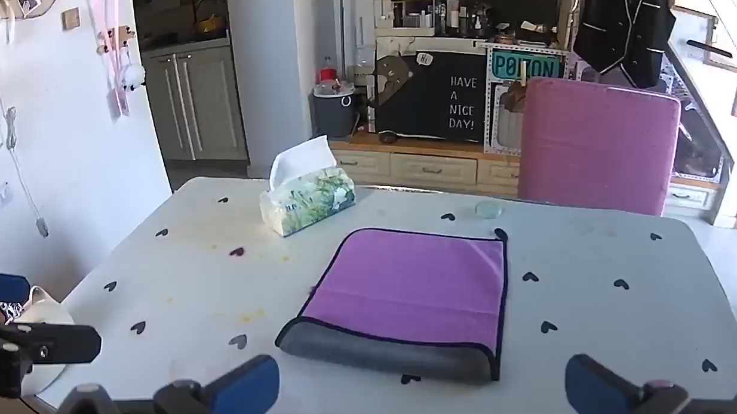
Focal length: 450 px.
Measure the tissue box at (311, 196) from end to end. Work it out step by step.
Actual size ≈ 18.9 cm
Edges: (263, 219), (350, 179)
Apparent size = sqrt((350 - 263)^2 + (219 - 179)^2) = 96 px
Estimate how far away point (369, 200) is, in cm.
92.6
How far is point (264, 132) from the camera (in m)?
2.51
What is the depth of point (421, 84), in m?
2.27
